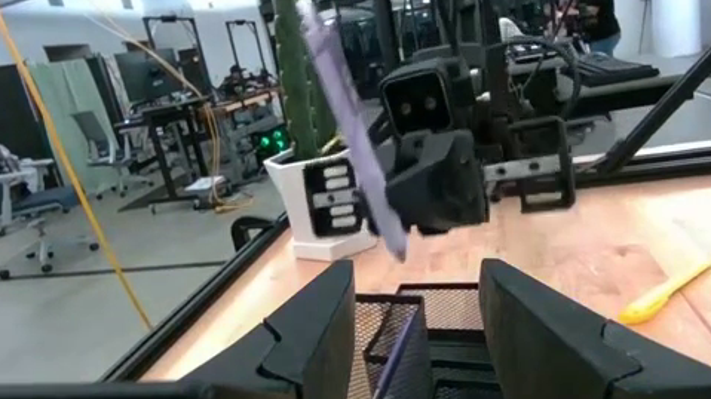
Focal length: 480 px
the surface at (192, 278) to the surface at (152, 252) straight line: 0.7 m
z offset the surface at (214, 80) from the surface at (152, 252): 1.7 m
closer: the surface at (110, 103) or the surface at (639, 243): the surface at (639, 243)
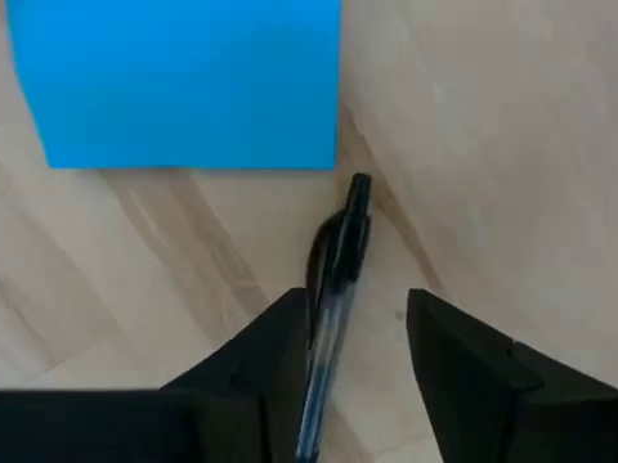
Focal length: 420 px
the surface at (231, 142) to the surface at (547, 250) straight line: 0.1 m
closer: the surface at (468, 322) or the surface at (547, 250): the surface at (468, 322)
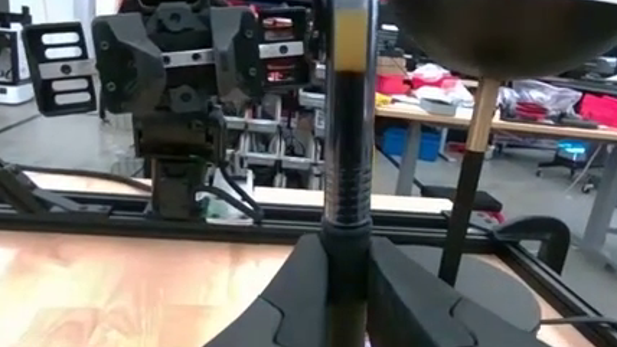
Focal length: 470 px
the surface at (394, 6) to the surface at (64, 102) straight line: 0.2 m
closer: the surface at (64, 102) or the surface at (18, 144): the surface at (64, 102)
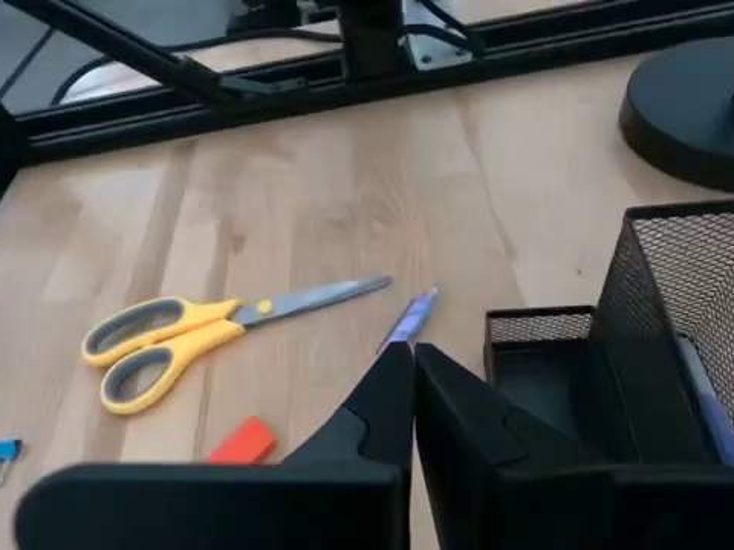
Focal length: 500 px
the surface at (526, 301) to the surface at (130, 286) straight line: 0.3 m
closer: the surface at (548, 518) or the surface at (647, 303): the surface at (548, 518)
